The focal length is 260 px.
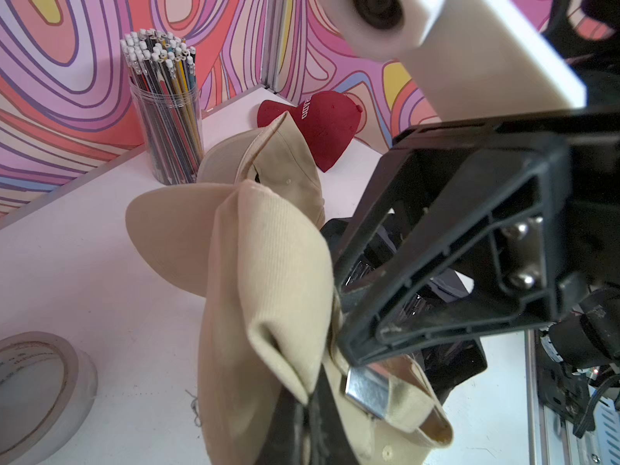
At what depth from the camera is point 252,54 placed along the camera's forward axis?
0.638 meters

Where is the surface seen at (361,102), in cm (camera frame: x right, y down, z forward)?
(12.9, -30.8, 65.7)

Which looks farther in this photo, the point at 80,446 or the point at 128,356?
the point at 128,356

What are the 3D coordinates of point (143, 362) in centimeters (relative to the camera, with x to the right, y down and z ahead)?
(-18.4, 13.5, 28.4)

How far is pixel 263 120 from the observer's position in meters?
0.552

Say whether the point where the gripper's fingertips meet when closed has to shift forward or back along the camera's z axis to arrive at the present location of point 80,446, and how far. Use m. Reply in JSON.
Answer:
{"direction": "forward", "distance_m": 0.141}

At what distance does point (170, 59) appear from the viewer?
0.294 metres

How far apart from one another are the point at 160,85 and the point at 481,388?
0.555 m

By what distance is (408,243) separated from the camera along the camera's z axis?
99 millimetres

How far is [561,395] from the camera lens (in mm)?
376

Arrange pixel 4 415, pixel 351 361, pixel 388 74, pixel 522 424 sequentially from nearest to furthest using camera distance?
pixel 351 361 → pixel 4 415 → pixel 522 424 → pixel 388 74

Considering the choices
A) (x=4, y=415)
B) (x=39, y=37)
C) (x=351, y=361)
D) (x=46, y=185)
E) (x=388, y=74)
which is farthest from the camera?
(x=388, y=74)

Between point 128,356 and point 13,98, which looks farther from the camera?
point 13,98

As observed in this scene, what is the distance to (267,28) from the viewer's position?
2.103 ft

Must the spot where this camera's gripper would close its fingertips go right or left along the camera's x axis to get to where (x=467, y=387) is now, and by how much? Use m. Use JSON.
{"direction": "right", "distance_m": 0.213}

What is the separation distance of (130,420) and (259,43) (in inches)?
28.74

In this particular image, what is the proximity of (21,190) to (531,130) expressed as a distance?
55.2cm

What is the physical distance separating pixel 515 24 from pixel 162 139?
39.8cm

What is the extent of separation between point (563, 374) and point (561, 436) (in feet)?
0.265

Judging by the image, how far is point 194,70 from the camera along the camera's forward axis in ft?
1.082

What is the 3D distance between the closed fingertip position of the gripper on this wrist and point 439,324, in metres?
0.055

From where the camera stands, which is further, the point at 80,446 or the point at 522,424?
the point at 522,424

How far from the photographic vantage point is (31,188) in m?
0.363

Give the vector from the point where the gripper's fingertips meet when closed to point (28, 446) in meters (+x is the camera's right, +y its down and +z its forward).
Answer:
(-0.218, 0.108, 0.103)

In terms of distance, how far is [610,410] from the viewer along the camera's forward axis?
388 millimetres

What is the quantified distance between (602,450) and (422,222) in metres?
0.499

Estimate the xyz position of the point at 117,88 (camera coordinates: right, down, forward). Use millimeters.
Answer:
(-309, -215, 403)
